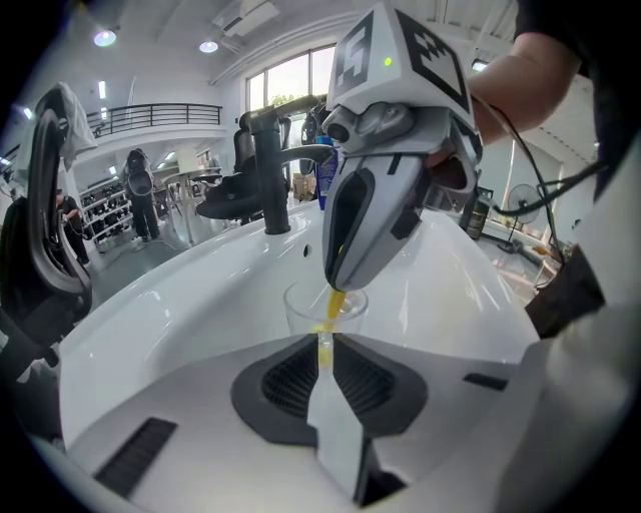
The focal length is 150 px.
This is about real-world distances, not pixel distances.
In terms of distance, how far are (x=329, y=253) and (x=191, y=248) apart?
0.632 feet

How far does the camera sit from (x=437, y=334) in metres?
0.152

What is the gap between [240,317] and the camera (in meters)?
0.132

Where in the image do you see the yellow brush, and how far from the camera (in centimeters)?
[334, 299], 13.0 centimeters

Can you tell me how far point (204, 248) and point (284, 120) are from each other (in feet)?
4.074

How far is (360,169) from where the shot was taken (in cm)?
11.8

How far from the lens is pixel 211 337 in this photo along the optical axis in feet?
0.340

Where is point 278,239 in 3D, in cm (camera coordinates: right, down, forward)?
(-6.8, -2.6, 22.8)

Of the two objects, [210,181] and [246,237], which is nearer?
[246,237]

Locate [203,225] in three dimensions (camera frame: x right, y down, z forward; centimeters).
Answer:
(-167.6, -43.4, 177.4)

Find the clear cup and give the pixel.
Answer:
(298, 305)

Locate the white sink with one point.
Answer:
[181,291]

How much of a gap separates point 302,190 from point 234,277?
3.633 m

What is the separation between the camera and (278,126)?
0.177 meters

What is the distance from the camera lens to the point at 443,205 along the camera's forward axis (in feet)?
0.401

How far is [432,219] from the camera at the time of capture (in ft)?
1.159

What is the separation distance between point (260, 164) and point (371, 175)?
0.170 m

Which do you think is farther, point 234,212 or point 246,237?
point 234,212

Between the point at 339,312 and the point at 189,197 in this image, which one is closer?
the point at 339,312

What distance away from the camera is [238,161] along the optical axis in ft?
3.323

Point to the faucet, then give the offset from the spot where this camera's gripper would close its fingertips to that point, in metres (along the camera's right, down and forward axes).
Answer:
(268, 170), offset (-0.087, -0.180, 0.087)
